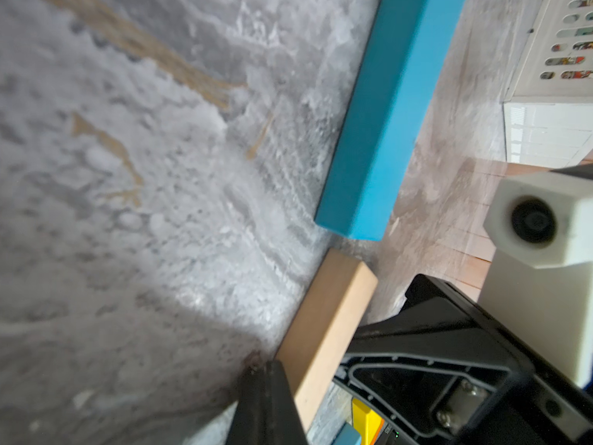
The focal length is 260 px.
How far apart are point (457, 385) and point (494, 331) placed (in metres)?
0.030

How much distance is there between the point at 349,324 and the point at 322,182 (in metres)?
0.056

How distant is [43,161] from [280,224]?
56 mm

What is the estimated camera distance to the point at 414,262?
0.759 ft

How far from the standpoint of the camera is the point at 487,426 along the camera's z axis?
12.8cm

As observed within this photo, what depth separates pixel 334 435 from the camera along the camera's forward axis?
215 millimetres

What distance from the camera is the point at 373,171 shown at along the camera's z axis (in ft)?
0.277

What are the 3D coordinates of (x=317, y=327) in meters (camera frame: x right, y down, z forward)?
(0.007, 0.037, 0.099)

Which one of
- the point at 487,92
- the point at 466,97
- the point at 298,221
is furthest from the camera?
the point at 487,92

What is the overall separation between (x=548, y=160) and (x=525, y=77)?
0.252 m

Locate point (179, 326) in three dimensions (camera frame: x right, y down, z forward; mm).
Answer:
(-29, 24, 61)

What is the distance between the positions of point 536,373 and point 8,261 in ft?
0.593

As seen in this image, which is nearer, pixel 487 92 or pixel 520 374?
pixel 520 374

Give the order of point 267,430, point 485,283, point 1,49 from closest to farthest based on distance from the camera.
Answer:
point 1,49 < point 267,430 < point 485,283

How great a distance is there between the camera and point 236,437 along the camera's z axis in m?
0.059

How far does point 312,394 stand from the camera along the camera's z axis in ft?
0.337

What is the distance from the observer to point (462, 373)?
121 millimetres

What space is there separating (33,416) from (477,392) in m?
0.155

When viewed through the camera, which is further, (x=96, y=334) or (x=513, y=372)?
(x=513, y=372)

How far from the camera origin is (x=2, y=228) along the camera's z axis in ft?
0.103

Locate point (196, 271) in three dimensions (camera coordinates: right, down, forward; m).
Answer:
(-0.024, 0.011, 0.060)

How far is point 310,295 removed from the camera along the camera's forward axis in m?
0.104

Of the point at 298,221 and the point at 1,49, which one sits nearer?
the point at 1,49
